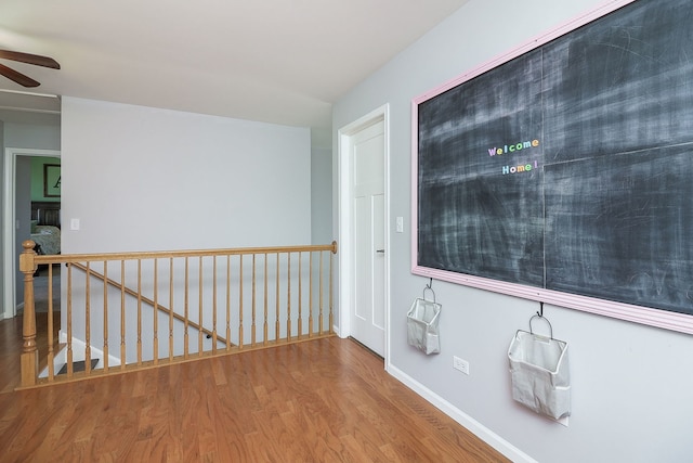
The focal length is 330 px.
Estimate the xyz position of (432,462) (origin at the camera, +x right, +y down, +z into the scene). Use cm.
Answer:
(41, 111, 160)

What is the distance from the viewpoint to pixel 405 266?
236cm

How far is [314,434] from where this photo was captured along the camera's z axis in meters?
1.80

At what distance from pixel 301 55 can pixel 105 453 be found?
104 inches

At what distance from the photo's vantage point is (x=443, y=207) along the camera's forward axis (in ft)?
6.49

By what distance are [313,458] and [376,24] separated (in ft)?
7.97

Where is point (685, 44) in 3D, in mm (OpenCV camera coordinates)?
(1060, -581, 1036)

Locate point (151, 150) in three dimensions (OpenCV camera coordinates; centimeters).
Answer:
(-211, -88, 358)

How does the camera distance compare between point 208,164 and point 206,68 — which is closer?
point 206,68

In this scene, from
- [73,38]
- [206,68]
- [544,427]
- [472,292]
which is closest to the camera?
[544,427]

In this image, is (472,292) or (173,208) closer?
(472,292)

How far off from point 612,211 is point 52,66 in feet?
10.2

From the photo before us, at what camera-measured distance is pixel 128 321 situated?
3.55 meters

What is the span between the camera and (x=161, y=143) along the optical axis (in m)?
3.63

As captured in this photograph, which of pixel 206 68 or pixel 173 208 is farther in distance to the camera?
pixel 173 208

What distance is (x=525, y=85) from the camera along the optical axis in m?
1.51

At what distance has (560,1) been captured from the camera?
1376 millimetres

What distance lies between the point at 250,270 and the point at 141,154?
1732 millimetres

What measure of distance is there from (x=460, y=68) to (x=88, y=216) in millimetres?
3635

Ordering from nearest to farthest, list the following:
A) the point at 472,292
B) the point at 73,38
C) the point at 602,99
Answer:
the point at 602,99 → the point at 472,292 → the point at 73,38

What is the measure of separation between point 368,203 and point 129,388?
2250 mm

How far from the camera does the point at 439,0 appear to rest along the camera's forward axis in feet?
5.91

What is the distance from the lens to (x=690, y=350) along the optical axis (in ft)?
3.43
